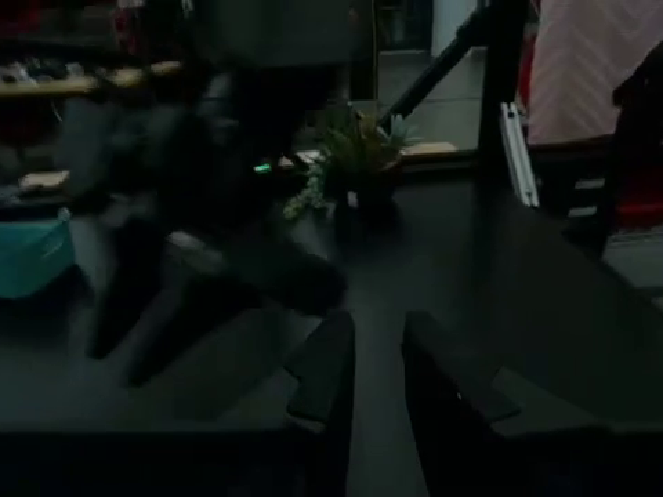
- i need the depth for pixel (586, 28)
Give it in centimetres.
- 121.6 cm, roughly.
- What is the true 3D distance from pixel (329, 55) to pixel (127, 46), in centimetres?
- About 333.4 cm, straight-line.
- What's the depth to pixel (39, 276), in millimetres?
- Looks like 446 mm.
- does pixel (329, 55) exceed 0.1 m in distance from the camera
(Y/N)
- Y
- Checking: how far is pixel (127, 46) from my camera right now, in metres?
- Around 2.956 m.
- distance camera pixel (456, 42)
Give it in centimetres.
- Roughly 58.2 cm from the viewpoint.
